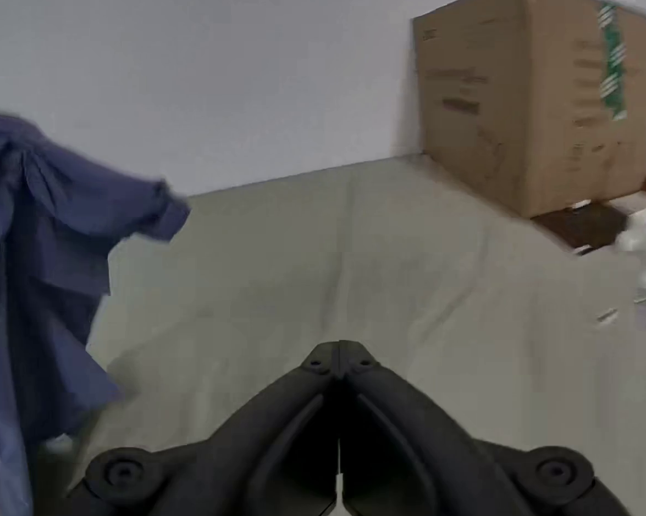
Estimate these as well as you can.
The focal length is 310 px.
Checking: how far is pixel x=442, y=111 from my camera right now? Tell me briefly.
Along the camera's viewing axis, pixel x=442, y=111 is 32.9 in out.
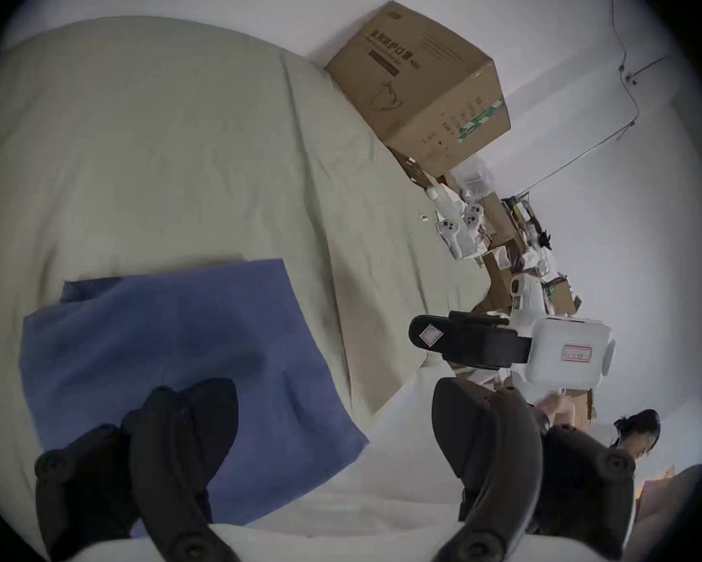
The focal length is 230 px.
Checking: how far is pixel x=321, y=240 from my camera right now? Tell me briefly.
Along the camera's viewing axis, pixel x=321, y=240 is 11.5 in out.
